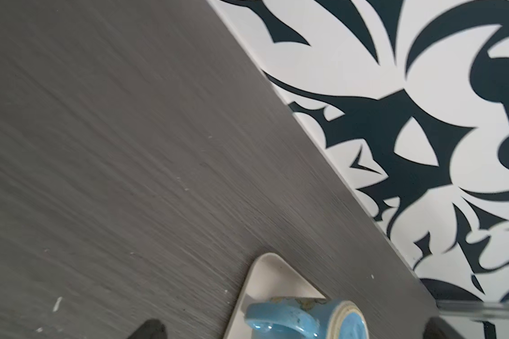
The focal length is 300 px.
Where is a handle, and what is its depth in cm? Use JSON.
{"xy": [267, 314], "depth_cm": 30.7}
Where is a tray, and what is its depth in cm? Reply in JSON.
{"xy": [272, 279], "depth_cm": 40.3}
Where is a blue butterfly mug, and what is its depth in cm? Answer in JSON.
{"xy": [308, 336], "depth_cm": 30.0}
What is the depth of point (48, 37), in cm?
26.4
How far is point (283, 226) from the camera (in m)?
0.445
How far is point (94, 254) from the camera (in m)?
0.257
